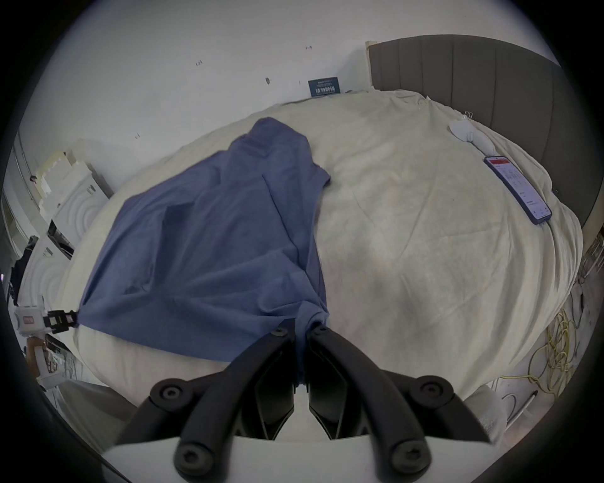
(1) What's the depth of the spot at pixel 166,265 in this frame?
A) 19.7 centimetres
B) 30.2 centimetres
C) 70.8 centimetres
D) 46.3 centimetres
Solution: A
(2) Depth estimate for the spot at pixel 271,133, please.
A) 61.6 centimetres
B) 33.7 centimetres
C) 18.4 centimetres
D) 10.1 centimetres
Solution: B
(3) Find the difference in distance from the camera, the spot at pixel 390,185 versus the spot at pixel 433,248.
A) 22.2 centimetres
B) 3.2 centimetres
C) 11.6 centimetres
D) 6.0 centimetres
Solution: D
